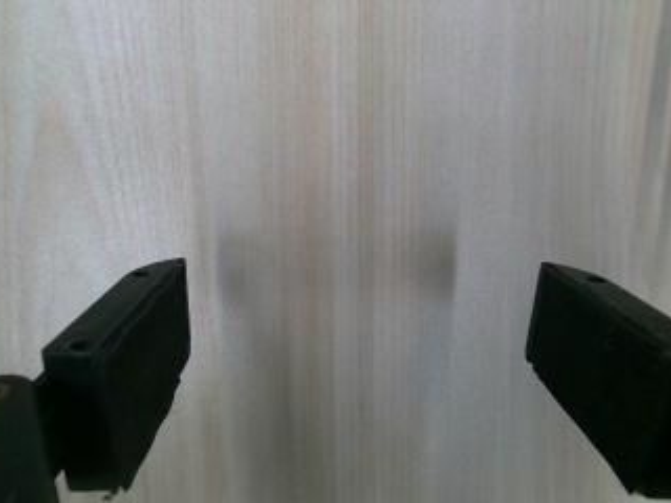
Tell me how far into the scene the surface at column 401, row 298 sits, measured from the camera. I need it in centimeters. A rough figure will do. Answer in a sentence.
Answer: In this image, the depth of the surface at column 401, row 298 is roughly 13cm.
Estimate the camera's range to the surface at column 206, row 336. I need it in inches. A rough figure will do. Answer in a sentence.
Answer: The camera sees the surface at column 206, row 336 at a depth of 5in.
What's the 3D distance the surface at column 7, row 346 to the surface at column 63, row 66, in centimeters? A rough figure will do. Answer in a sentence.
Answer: The distance separating the surface at column 7, row 346 and the surface at column 63, row 66 is roughly 8cm.
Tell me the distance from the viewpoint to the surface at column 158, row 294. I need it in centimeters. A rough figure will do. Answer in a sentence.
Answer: Along the camera's viewing axis, the surface at column 158, row 294 is 8cm out.
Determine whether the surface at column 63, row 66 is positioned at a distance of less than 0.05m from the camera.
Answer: No.
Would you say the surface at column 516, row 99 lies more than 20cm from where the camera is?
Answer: No.
